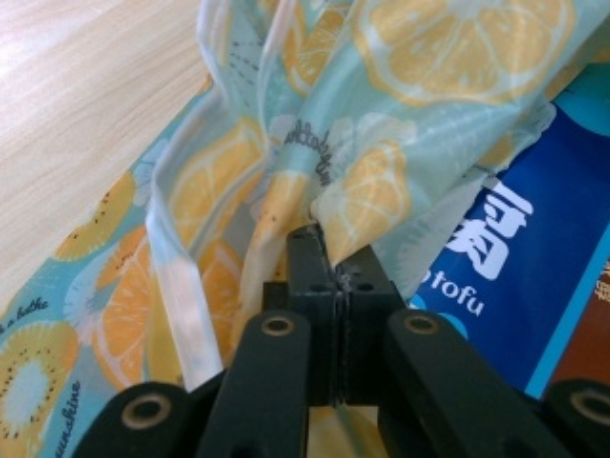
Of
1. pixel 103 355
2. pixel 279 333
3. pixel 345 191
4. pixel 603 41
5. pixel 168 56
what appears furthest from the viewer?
pixel 168 56

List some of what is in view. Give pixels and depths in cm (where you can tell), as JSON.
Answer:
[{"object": "bag", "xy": [201, 277]}, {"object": "blue packet", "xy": [532, 258], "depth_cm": 14.5}]

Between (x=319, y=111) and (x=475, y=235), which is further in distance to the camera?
(x=475, y=235)

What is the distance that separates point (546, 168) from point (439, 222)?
0.176ft

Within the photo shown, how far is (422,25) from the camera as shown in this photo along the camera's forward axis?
0.436ft

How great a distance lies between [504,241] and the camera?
0.145 meters

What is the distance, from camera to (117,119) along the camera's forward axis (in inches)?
7.69

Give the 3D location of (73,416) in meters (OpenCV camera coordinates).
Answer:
(-0.070, 0.057, 0.121)

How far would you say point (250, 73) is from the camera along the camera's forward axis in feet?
0.408

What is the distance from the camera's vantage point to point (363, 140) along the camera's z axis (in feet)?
0.400

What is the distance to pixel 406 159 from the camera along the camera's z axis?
0.370ft

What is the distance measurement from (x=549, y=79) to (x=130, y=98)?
0.177 meters

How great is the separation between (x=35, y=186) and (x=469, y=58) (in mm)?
184

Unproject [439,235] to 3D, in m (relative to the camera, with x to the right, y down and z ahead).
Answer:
(0.043, 0.002, 0.135)

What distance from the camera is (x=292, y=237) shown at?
0.353 ft

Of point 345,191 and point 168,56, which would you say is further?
point 168,56

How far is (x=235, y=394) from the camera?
0.055 meters

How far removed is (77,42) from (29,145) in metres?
0.061
